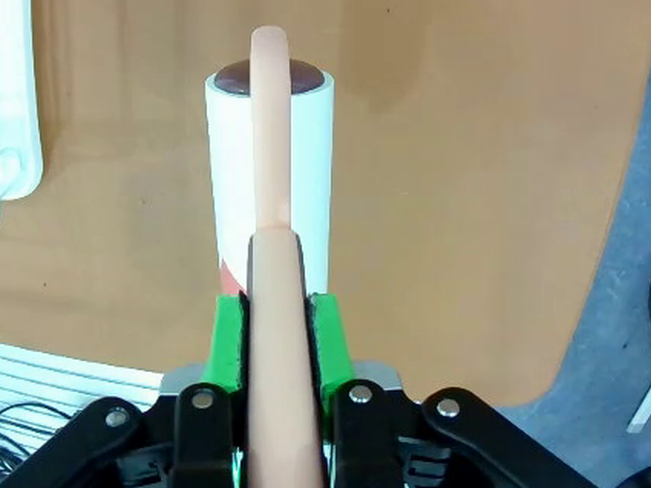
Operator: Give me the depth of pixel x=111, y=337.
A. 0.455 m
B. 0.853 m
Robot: A
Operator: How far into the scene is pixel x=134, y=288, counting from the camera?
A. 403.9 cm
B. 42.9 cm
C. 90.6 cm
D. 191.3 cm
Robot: B
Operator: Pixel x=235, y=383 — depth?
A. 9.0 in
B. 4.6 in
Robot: B
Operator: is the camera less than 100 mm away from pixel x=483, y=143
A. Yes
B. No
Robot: B
